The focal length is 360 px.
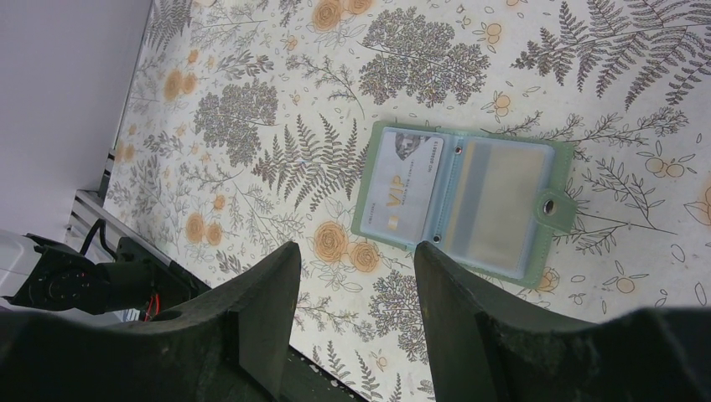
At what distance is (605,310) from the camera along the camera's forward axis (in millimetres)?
229

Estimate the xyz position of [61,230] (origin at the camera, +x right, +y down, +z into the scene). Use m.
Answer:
(-0.553, 0.048, 0.667)

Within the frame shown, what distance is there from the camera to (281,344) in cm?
11.3

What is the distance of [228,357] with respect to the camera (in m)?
0.070

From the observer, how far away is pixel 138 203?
21.35 inches

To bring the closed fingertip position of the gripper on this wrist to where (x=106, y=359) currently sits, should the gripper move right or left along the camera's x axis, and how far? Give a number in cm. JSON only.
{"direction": "left", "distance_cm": 2.9}

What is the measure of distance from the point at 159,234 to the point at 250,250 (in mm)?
186

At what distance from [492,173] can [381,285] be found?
0.132m

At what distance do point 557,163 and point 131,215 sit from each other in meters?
0.575

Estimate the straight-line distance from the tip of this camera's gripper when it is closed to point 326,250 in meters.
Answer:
0.203

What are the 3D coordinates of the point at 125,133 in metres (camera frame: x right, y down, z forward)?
(-0.381, -0.117, 0.586)

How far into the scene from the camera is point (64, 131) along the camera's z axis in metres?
0.621

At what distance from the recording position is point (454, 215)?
11.07 inches

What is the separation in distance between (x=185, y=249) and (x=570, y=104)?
0.450 metres

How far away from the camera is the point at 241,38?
447 millimetres

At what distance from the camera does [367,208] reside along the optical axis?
12.50 inches

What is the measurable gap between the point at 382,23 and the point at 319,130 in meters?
0.117

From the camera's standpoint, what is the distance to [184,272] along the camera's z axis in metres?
0.464

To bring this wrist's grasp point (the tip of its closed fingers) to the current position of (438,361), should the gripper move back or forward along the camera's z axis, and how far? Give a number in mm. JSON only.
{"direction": "back", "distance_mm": 43}

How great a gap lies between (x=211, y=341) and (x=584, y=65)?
0.284 m

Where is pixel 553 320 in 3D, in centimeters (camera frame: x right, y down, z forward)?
(3.8, 2.2, 7.0)

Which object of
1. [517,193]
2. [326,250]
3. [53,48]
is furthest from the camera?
[53,48]

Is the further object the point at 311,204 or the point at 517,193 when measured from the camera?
the point at 311,204

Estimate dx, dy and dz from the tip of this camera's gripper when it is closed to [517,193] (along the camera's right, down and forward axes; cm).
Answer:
(11.0, -2.7, 10.0)

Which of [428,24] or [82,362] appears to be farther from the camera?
[428,24]

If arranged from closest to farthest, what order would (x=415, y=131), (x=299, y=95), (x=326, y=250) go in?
1. (x=415, y=131)
2. (x=326, y=250)
3. (x=299, y=95)
